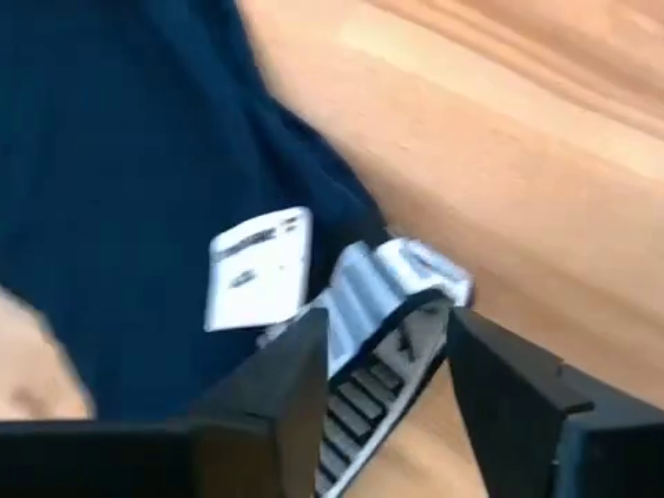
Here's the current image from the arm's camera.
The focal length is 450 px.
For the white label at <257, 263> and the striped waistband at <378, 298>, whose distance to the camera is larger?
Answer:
the white label
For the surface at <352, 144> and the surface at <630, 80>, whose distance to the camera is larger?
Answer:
the surface at <352, 144>
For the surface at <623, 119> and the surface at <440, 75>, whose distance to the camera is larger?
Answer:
the surface at <440, 75>
